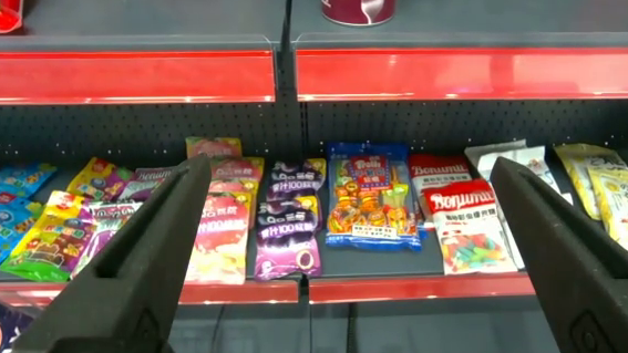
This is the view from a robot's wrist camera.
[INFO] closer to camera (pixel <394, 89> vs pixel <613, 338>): Pixel <613, 338>
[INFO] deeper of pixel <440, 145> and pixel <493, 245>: Pixel <440, 145>
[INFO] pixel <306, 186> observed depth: 70 cm
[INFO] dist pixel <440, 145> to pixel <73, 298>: 78 cm
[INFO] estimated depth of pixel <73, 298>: 7 cm
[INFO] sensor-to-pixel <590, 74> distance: 28 cm
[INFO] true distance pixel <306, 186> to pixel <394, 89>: 43 cm
